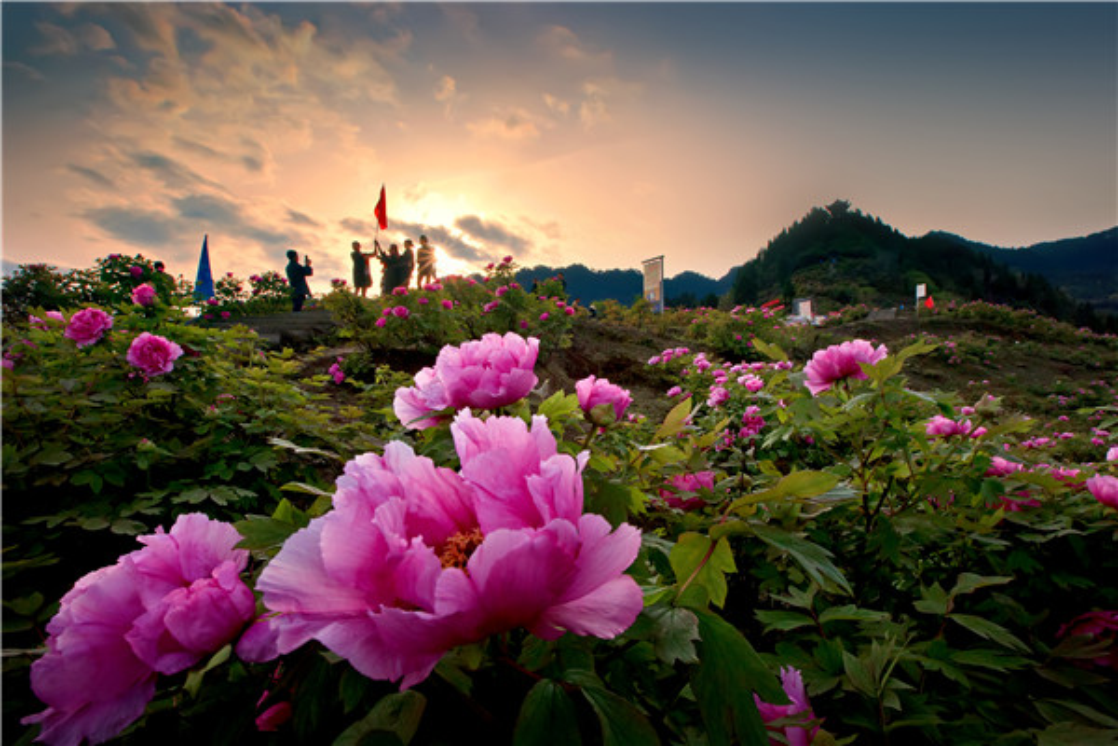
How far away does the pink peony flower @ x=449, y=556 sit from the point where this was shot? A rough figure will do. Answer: The pink peony flower @ x=449, y=556 sits about 30 centimeters away.
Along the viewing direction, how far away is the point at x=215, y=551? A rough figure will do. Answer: Somewhere near 31 centimeters.
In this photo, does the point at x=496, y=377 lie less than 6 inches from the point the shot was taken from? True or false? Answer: False
